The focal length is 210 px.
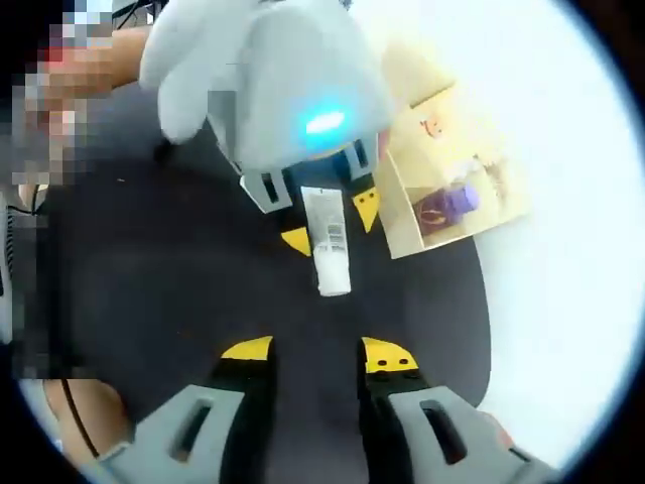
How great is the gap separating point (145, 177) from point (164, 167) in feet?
0.08

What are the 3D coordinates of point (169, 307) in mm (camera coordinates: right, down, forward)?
(-132, 58, 148)

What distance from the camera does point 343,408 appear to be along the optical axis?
0.576 feet

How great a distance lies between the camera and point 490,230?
288 mm

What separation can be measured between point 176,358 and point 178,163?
193mm

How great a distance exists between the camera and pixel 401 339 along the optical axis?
222 mm

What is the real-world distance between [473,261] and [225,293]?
0.38 metres

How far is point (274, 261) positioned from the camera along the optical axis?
0.20m

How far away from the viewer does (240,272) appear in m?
0.18

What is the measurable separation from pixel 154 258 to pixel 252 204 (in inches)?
4.35

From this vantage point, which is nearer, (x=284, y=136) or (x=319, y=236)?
(x=284, y=136)

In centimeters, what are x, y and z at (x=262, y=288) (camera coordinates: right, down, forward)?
(-5.1, 4.2, 18.4)

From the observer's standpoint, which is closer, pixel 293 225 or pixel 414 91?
pixel 293 225

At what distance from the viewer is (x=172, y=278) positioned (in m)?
0.16

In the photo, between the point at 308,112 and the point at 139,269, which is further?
the point at 139,269

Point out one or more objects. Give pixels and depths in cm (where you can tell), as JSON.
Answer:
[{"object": "white floor", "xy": [564, 303]}, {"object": "tube", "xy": [329, 257], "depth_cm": 18.9}]

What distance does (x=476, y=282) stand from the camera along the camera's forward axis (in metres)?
0.30

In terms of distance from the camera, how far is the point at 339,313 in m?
0.20
